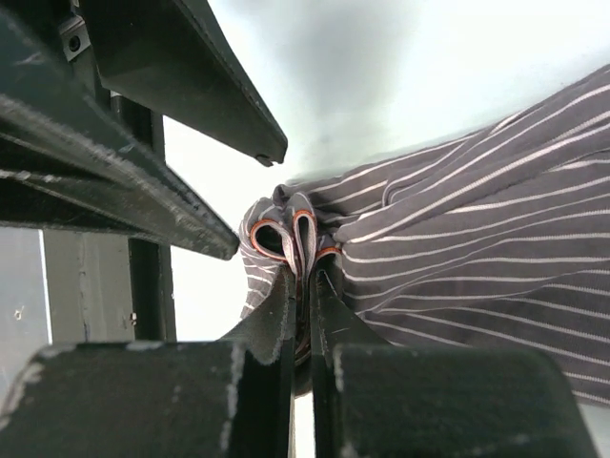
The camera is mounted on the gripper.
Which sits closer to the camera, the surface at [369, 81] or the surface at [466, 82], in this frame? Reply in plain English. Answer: Of the surface at [369, 81] and the surface at [466, 82], the shallower in depth is the surface at [466, 82].
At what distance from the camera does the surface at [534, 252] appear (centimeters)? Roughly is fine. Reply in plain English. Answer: The surface at [534, 252] is at a depth of 12 cm.
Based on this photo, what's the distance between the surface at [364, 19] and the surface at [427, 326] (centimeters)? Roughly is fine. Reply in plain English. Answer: distance from the surface at [364, 19] to the surface at [427, 326] is roughly 13 cm
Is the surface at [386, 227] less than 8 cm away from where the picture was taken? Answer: no
